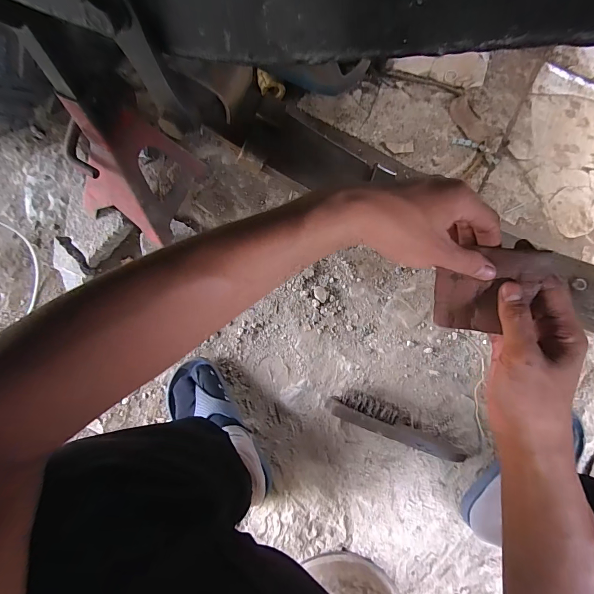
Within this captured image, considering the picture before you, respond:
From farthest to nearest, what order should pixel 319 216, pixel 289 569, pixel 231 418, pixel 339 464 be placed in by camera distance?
pixel 339 464 > pixel 231 418 > pixel 289 569 > pixel 319 216

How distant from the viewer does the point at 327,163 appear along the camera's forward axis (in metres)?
0.367

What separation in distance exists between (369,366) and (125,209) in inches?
19.38

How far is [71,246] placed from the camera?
62.5 cm

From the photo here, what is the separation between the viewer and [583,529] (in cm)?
23.6

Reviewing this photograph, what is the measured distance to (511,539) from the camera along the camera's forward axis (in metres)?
0.267

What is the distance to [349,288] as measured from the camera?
62.3 centimetres

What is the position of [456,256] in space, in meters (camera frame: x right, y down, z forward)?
(0.116, -0.029, 0.247)

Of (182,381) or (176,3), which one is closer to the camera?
(176,3)

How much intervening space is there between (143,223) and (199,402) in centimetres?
31.0

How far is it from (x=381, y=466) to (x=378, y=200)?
511 millimetres

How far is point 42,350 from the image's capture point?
14.4 cm

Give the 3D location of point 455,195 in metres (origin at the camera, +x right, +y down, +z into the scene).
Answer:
(0.109, -0.069, 0.232)

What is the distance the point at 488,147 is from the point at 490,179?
6.3cm

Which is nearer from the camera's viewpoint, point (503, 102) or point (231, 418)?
point (231, 418)

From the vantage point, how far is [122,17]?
208 mm

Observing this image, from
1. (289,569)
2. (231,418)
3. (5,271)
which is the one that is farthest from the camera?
(5,271)

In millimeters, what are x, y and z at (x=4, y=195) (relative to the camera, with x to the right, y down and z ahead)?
(-583, -201, 677)

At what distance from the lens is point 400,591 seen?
0.549 meters

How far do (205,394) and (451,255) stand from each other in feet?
1.453

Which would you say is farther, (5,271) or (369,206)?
(5,271)

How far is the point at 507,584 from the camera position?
266mm

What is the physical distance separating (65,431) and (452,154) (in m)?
0.762
